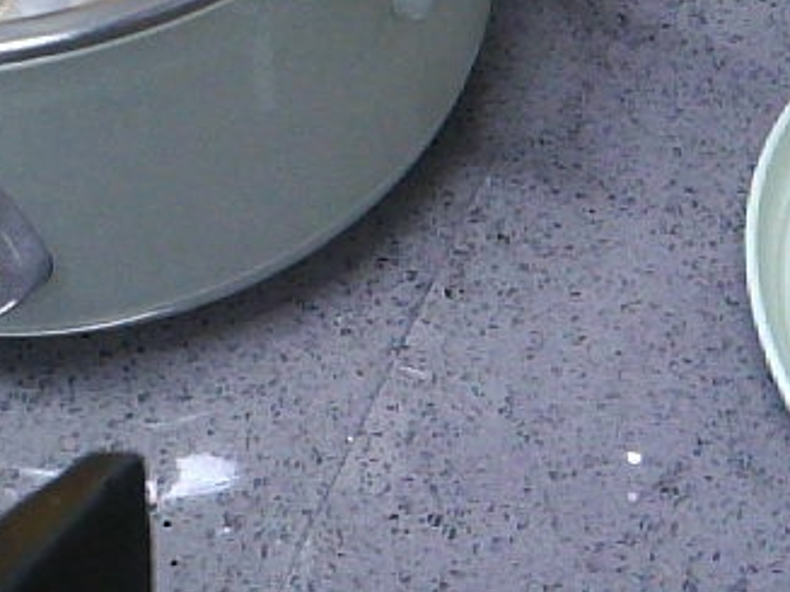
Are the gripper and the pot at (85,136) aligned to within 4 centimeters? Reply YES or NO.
NO

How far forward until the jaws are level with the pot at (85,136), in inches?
About 5.2 inches along the axis.

